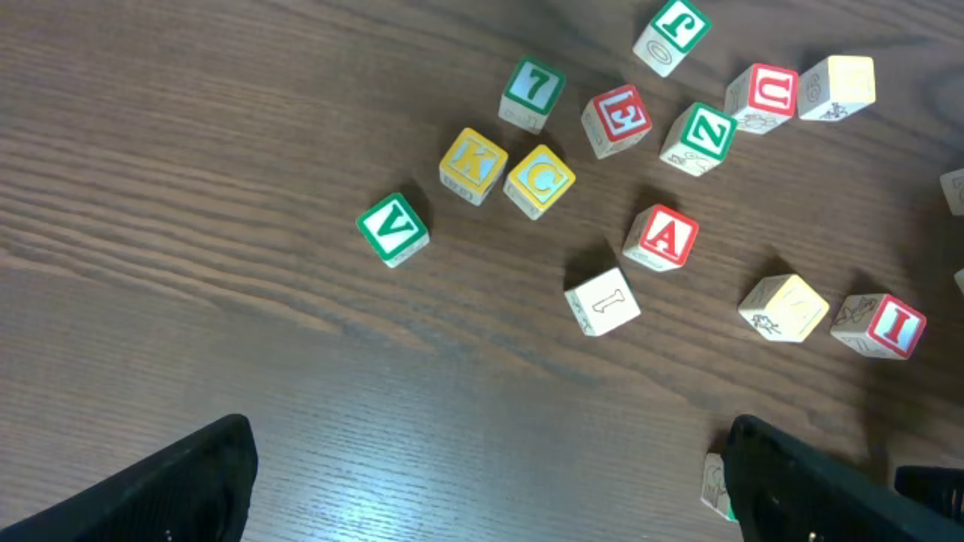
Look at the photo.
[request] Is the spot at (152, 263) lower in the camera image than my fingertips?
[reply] No.
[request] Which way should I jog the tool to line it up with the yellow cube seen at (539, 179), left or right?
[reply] Right.
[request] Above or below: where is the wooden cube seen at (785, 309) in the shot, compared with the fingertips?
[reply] Above.
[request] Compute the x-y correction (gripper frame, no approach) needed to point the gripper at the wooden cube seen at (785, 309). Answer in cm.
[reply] Right 18cm, then down 7cm.
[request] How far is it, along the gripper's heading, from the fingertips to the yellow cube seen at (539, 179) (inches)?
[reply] About 8in.
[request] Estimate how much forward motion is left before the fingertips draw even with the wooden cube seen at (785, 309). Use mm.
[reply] About 176mm.
